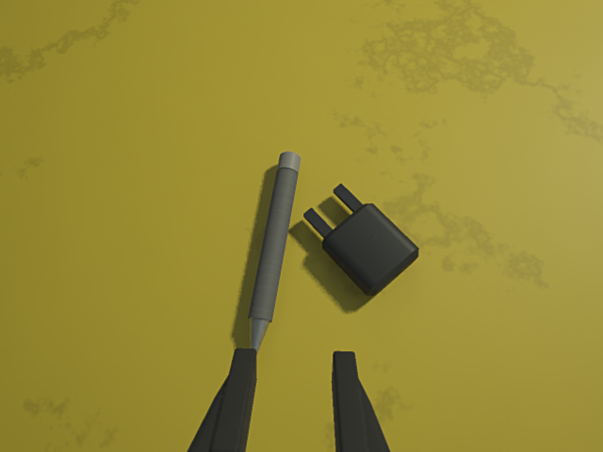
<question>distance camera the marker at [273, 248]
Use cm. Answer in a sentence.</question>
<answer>The picture puts the marker at [273, 248] at a depth of 25.9 centimeters.</answer>
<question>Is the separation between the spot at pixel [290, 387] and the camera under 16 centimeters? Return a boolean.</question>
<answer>False</answer>
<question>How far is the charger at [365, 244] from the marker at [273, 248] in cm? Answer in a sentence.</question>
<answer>The vector from the charger at [365, 244] to the marker at [273, 248] has a length of 4.8 centimeters.</answer>
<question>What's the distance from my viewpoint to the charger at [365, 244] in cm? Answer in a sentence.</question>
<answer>The charger at [365, 244] has a depth from the camera of 25.3 centimeters.</answer>
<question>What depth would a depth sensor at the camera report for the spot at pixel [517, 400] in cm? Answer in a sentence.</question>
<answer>From where the picture was taken, the spot at pixel [517, 400] is about 23.4 centimeters away.</answer>
